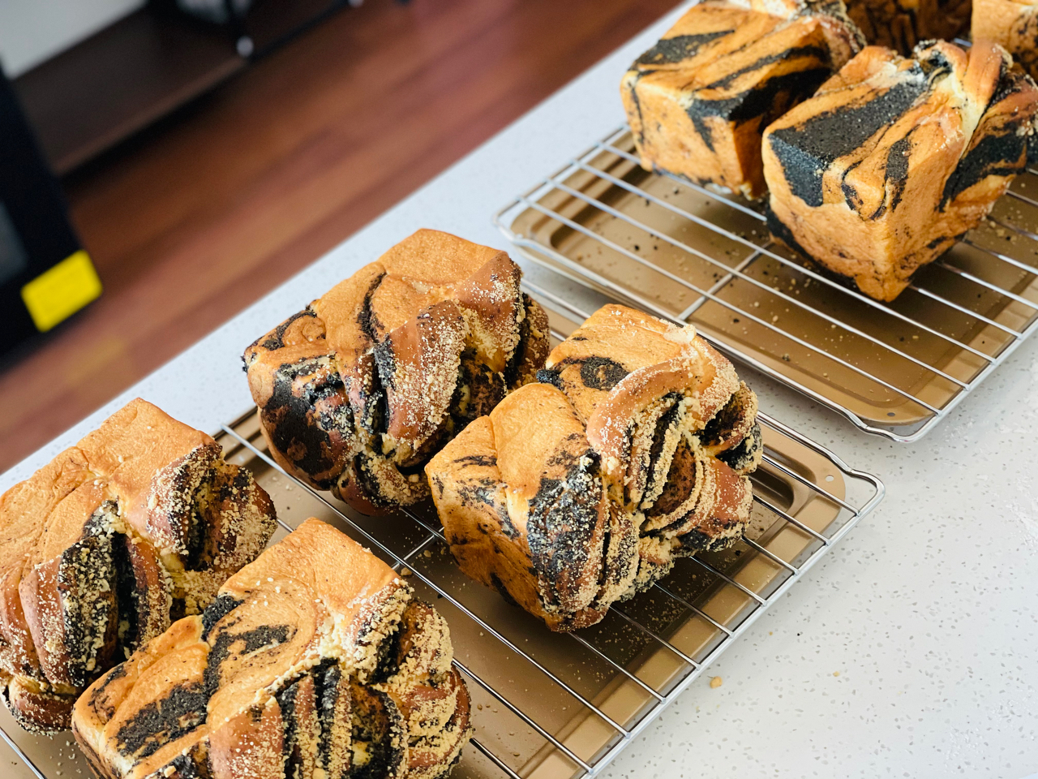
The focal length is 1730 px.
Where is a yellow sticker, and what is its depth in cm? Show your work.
Location: (62, 291)
Edge pixels: (32, 316), (92, 264)
Size in the image = sqrt((92 - 32)^2 + (316 - 264)^2) = 79 px
Physical size: about 7.2 cm
Depth = focal length * physical size / size in the image = 1730 * 7.2 / 79 = 157.7 cm
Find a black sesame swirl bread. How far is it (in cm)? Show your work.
Location: (600, 467)
Edge pixels: (463, 570), (734, 371)
Size in the image = sqrt((734 - 463)^2 + (570 - 371)^2) = 336 px
Physical size: about 16.8 cm
Depth = focal length * physical size / size in the image = 1730 * 16.8 / 336 = 86.5 cm
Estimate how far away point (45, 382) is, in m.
1.549
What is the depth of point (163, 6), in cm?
179.2
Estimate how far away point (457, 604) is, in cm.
90.0
